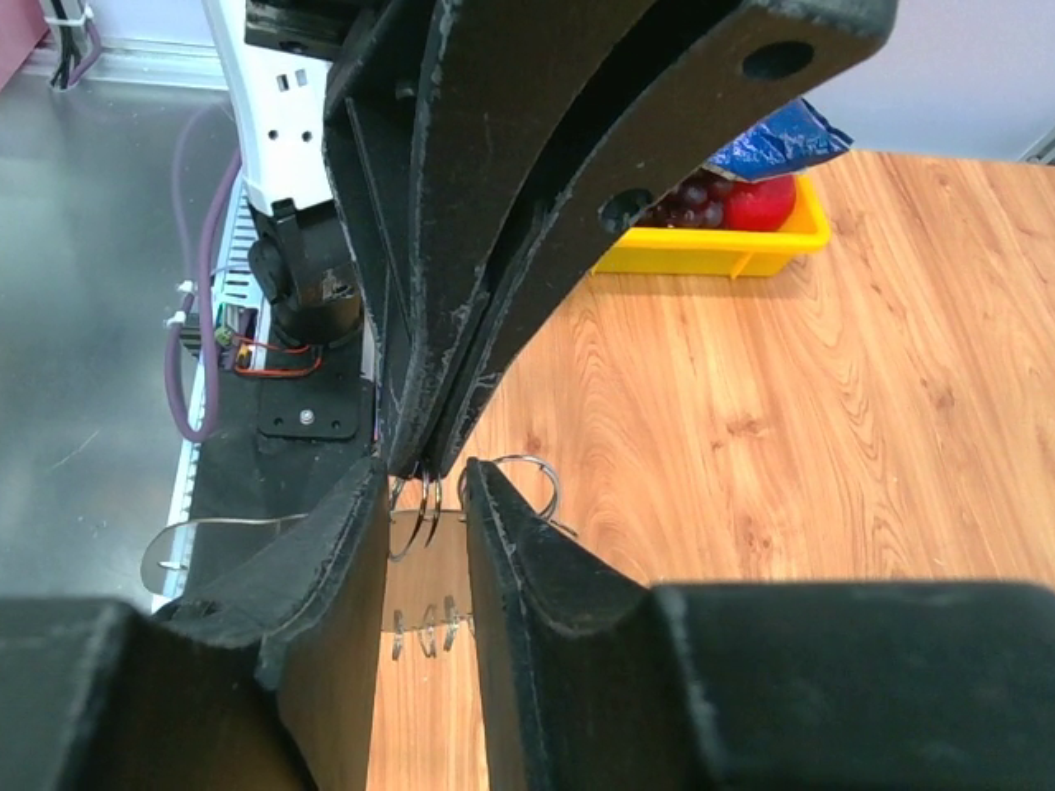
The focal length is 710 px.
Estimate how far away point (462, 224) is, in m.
0.107
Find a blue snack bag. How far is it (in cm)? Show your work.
Location: (792, 140)
Opposite edges: (723, 174), (827, 122)
Size in pixels = √((827 − 723)² + (174 − 122)²) = 116 px
True size ≈ 8.0 cm
Depth = focal length × true size / size in pixels = 710 × 8.0 / 116 = 49.0 cm
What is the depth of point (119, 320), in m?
0.530
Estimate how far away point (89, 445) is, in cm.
48.1
